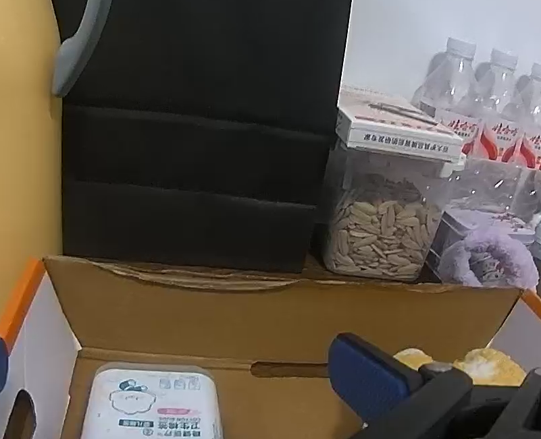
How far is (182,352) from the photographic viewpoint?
0.989 ft

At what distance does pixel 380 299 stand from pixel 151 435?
0.17m

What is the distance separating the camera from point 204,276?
28.2 centimetres

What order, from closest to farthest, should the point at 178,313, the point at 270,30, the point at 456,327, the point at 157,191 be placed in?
the point at 178,313 → the point at 456,327 → the point at 270,30 → the point at 157,191

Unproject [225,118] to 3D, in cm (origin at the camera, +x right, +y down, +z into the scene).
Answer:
(-3.4, -7.9, 38.9)

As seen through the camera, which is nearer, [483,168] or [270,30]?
[270,30]

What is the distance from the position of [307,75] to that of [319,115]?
0.108 ft

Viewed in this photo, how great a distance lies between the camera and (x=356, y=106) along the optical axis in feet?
1.34

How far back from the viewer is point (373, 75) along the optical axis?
51.0 centimetres

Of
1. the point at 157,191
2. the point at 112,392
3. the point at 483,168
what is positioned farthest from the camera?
the point at 483,168

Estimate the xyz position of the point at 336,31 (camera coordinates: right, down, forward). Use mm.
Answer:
(55, -142, 366)

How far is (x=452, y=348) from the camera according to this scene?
339 millimetres

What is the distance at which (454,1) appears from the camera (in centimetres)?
49.0

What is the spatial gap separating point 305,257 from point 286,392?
158mm

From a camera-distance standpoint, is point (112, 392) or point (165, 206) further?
point (165, 206)

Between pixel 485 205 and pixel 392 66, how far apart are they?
0.585 feet

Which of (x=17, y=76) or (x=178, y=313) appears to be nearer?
(x=17, y=76)

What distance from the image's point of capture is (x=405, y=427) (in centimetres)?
8.0

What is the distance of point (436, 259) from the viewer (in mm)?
451

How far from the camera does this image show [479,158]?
0.51 m

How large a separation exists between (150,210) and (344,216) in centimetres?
16.4

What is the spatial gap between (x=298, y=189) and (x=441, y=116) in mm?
188

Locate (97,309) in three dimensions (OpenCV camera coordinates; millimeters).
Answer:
(-99, 53, 276)
